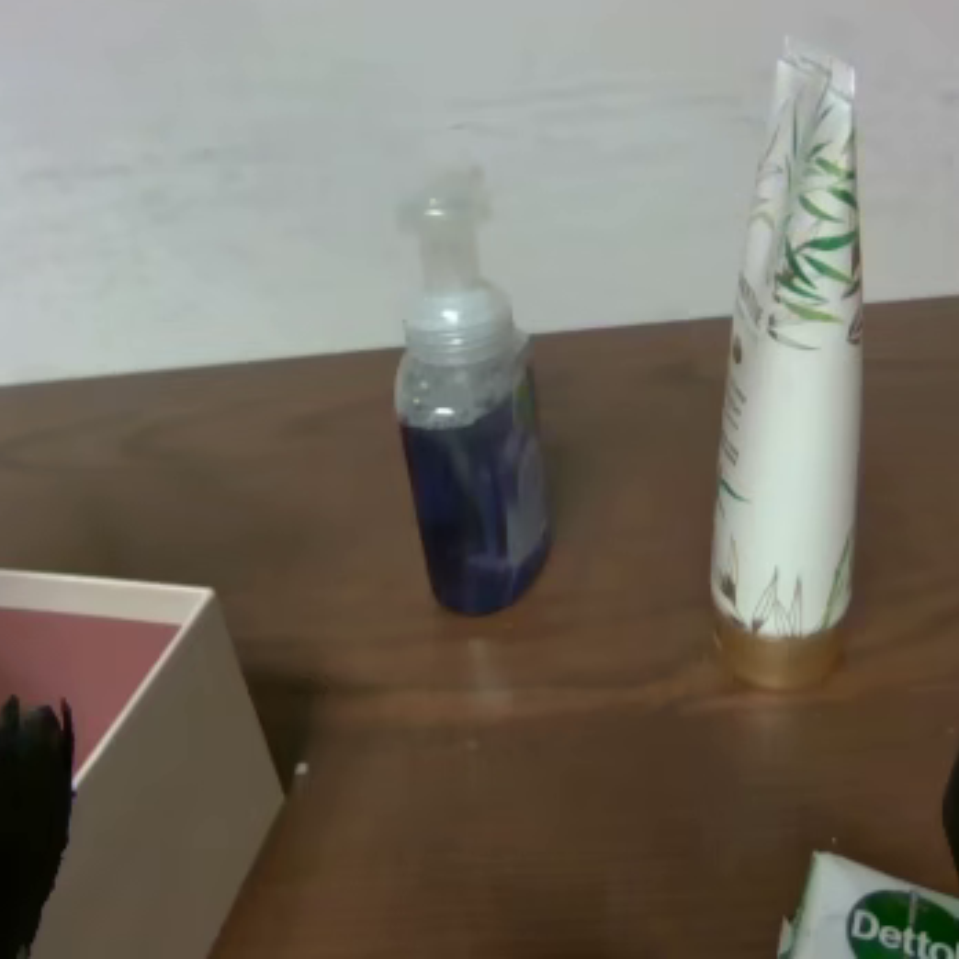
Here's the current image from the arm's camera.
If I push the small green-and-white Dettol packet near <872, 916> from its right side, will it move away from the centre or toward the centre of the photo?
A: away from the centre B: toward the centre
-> B
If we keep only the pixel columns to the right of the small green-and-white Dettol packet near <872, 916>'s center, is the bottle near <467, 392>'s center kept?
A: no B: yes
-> A
